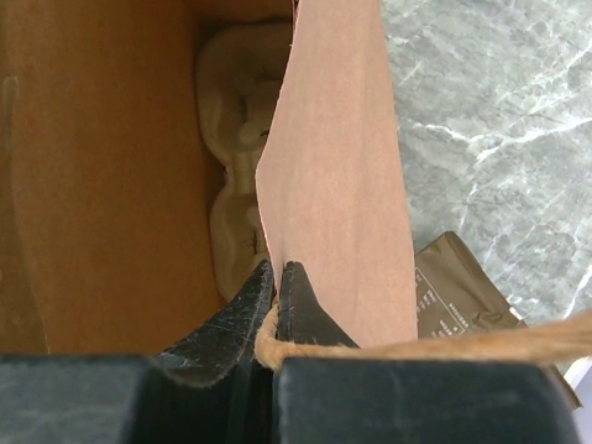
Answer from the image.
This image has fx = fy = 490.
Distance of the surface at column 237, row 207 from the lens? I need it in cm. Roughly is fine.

39

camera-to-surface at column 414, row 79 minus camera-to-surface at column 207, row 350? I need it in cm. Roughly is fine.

33

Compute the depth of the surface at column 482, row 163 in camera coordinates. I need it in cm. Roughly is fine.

42

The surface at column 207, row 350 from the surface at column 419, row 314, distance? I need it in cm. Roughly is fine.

35

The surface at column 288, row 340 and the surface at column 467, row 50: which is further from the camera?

surface at column 467, row 50

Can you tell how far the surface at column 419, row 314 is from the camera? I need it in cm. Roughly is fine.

40

